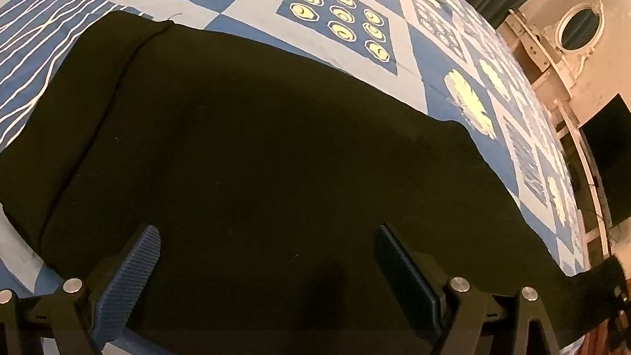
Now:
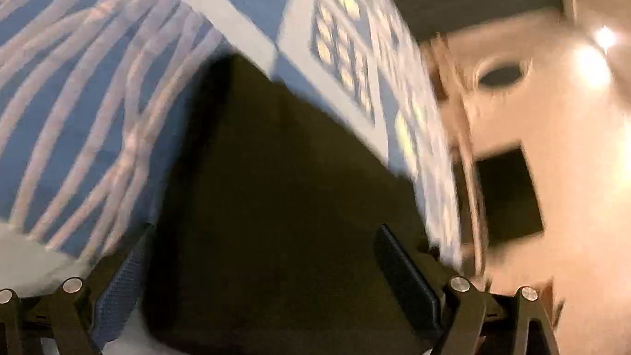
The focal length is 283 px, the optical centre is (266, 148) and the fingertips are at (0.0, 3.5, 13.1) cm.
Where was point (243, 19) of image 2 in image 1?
[183, 1]
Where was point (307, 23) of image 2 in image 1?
out of view
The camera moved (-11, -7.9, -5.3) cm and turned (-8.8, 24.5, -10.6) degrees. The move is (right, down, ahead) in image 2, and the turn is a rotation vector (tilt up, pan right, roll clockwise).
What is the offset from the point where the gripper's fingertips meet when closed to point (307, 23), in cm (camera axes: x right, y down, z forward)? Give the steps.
Match in image 1: out of view, so can't triangulate
Estimated depth ≈ 30.1 cm
Right of the camera ≈ 4.8 cm
Down from the camera ≈ -14.4 cm
Offset = (right, down, depth) - fingertips = (4.8, -14.4, 30.1) - (0.0, 3.5, 13.1) = (4.8, -17.9, 17.0) cm
Between the fingers? no
